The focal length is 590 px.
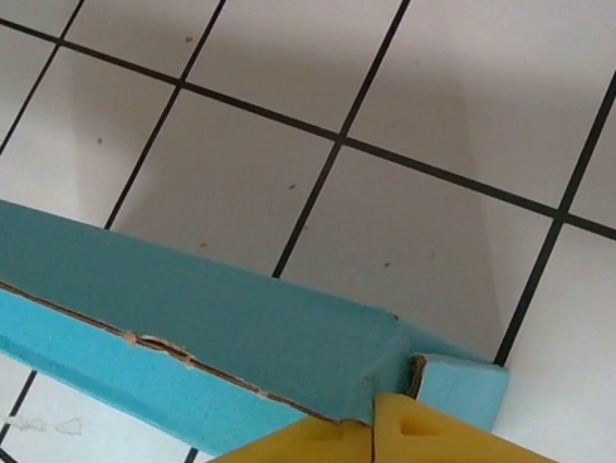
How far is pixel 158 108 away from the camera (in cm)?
31.1

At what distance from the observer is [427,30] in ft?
0.844

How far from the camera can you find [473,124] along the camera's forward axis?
23.8 centimetres

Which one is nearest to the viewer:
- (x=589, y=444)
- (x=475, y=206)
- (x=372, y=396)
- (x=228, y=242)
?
(x=372, y=396)

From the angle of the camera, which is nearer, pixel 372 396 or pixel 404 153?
pixel 372 396

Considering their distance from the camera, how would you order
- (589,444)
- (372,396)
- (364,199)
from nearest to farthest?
(372,396)
(589,444)
(364,199)

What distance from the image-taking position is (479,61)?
0.243 meters

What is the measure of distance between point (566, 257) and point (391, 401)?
0.149 meters

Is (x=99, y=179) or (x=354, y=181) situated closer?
(x=354, y=181)

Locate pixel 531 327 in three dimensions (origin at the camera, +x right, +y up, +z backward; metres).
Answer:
(0.082, -0.035, -0.210)

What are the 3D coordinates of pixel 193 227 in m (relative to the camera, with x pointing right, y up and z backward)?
(-0.054, 0.002, -0.284)

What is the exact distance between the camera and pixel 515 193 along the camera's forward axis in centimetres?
22.4

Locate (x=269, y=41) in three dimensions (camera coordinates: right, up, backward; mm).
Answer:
(-19, 94, -292)

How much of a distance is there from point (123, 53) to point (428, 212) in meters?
0.201

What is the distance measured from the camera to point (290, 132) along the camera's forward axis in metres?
0.274

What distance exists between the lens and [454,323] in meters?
0.222

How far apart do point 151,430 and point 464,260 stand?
0.155 meters

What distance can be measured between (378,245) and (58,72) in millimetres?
226

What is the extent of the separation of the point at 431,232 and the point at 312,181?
0.196 feet

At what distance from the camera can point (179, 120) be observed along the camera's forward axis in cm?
30.4

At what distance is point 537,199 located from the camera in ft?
0.721

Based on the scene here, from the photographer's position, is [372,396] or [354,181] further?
[354,181]

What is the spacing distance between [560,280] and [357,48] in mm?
138
